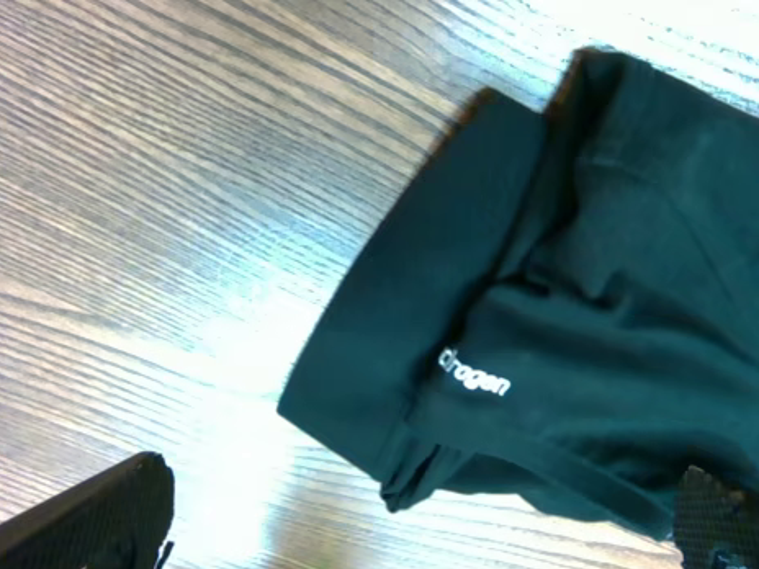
Would moving the gripper 270 mm in its pointing direction leave it still before the black fabric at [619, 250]?
no
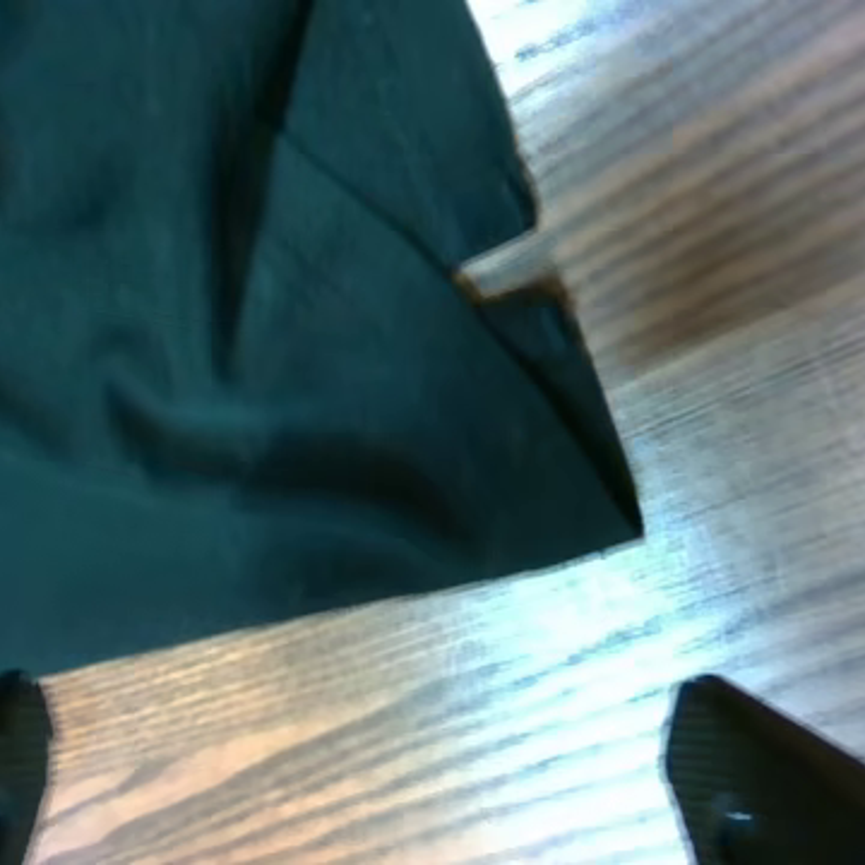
Would moving the gripper 42 mm in its pointing direction leave it still before the black fabric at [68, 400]?
yes
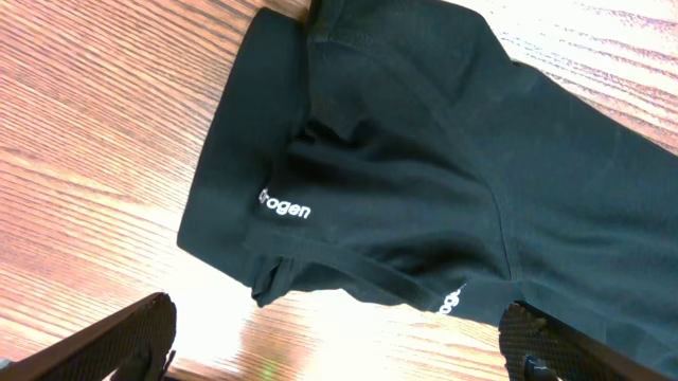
Would moving the gripper 300 mm in its pointing direction leave it still before the black fabric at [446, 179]?
no
